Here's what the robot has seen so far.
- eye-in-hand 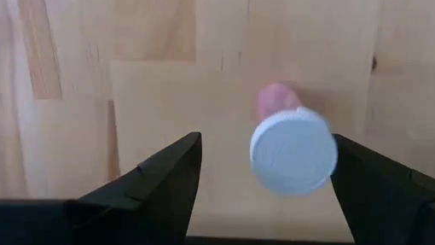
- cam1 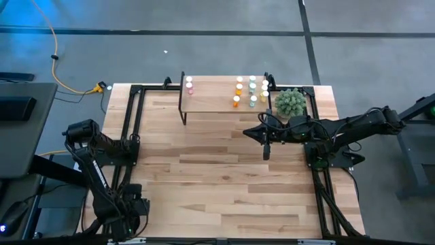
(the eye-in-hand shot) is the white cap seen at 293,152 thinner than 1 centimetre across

Nope

